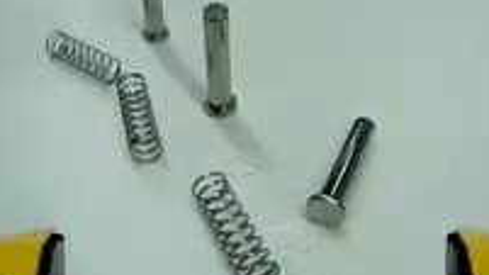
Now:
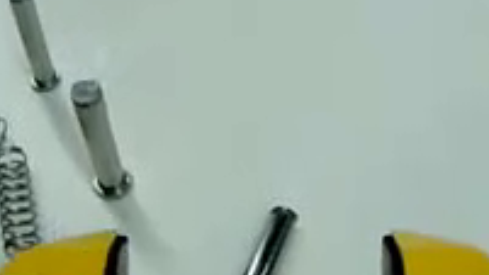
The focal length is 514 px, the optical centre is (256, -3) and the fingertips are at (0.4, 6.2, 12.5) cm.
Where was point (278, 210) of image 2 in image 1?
[362, 119]
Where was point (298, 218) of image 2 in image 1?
[376, 130]
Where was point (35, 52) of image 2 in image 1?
[151, 8]
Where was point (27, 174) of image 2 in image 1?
[147, 95]
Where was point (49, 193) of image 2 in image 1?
[162, 113]
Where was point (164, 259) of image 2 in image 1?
[264, 158]
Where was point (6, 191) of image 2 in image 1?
[130, 104]
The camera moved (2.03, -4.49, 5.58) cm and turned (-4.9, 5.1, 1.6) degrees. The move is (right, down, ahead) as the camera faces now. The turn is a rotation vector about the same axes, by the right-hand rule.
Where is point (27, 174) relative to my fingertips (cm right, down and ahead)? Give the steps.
In image 1: (147, 95)
Lens distortion: too large to triangulate
Depth by eye ≈ 19.5 cm
Right of the camera ≈ -9.8 cm
Down from the camera ≈ 7.5 cm
From the fingertips = (right, down, depth) - fingertips = (-9.8, 7.5, 19.5) - (0.4, 6.2, 12.5) = (-10.2, 1.3, 7.0) cm
Is that point where the fingertips would close? no
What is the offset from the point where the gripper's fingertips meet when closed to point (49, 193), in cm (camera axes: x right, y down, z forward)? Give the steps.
In image 1: (162, 113)
Lens distortion: too large to triangulate
Depth by eye ≈ 19.4 cm
Right of the camera ≈ -8.8 cm
Down from the camera ≈ 8.3 cm
From the fingertips = (right, down, depth) - fingertips = (-8.8, 8.3, 19.4) - (0.4, 6.2, 12.5) = (-9.2, 2.1, 6.9) cm
Is that point where the fingertips would close? no
